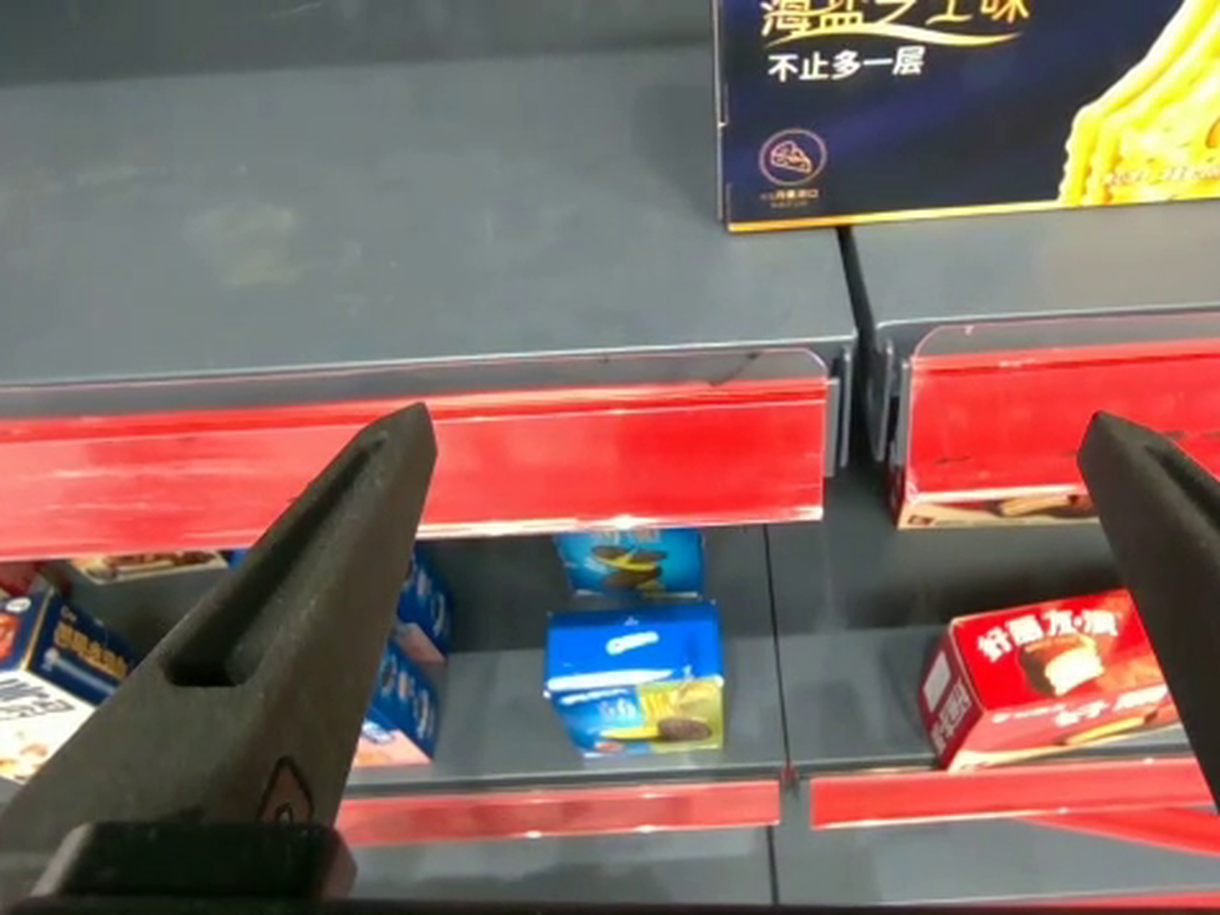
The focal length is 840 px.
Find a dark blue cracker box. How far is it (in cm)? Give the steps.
Position in the image: (636, 657)
Edges: (546, 688), (720, 673)
Size in the image = √((720 - 546)² + (688 - 673)²) = 175 px
Actual size ≈ 9.4 cm
Distance = focal length · actual size / size in the image = 840 · 9.4 / 175 = 45.1 cm
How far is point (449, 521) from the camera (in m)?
0.221
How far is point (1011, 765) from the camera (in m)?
0.535
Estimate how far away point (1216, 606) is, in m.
0.092
